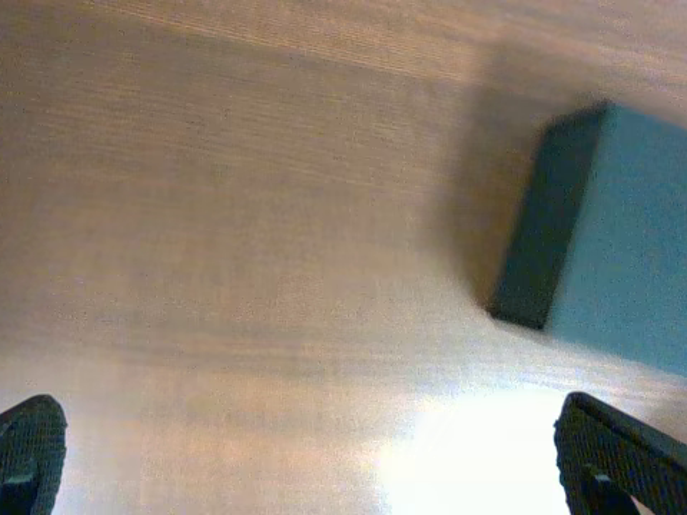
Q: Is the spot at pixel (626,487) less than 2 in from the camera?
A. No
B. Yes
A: A. No
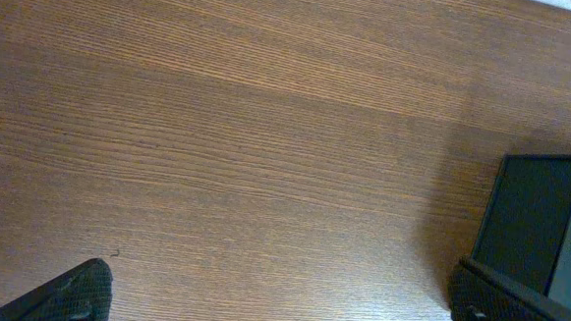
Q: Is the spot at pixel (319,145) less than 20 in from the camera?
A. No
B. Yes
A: B. Yes
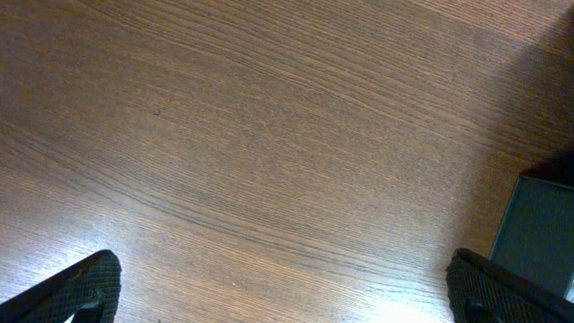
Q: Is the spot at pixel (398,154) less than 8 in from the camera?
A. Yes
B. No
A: B. No
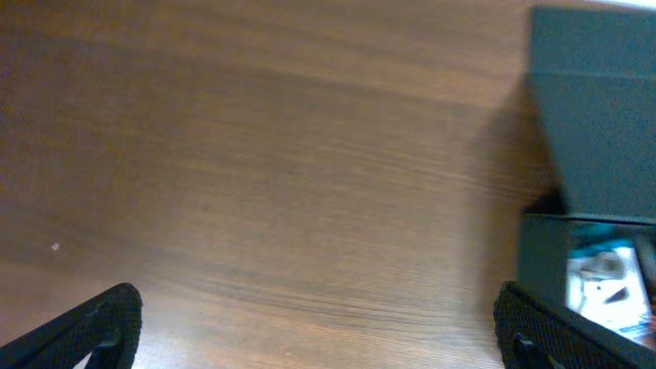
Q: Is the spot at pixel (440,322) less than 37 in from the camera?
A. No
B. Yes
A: B. Yes
